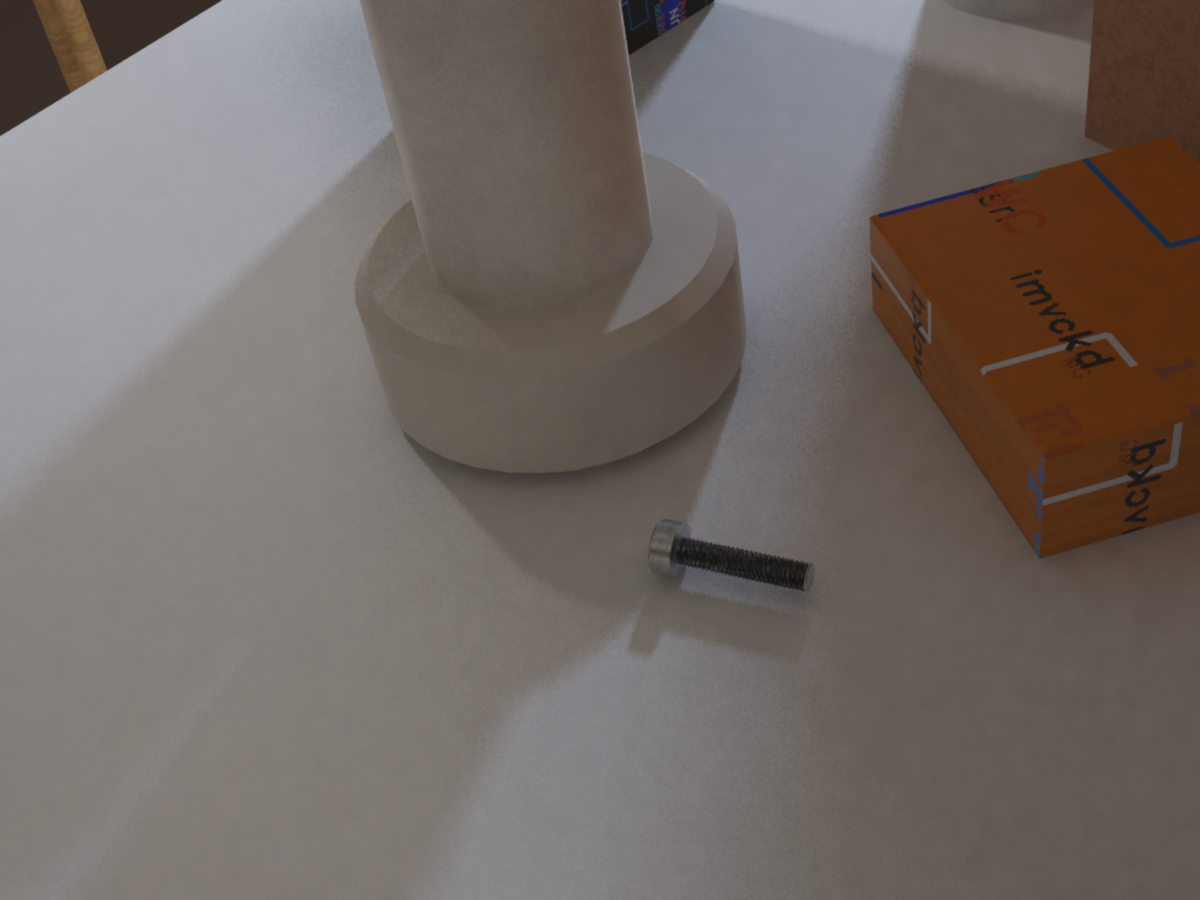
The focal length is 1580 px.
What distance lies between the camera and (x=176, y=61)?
531 millimetres

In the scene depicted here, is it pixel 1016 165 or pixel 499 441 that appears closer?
pixel 499 441

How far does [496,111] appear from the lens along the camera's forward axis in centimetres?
30.7

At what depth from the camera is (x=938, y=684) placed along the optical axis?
0.963 feet

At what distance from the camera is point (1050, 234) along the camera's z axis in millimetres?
344

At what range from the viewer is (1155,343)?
0.31m

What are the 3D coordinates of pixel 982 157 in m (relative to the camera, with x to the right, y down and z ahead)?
(0.101, -0.078, 0.420)

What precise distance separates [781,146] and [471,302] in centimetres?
13.3

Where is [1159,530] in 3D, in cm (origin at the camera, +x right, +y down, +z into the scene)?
(11.1, 1.6, 31.4)

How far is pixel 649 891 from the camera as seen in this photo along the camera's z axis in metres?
0.27

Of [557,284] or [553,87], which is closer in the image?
[553,87]

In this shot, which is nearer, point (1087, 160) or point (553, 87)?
point (553, 87)

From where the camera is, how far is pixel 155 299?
426 millimetres

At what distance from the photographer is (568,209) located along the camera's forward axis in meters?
0.33

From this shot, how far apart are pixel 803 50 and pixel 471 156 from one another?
0.19 meters

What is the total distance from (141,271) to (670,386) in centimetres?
17.5
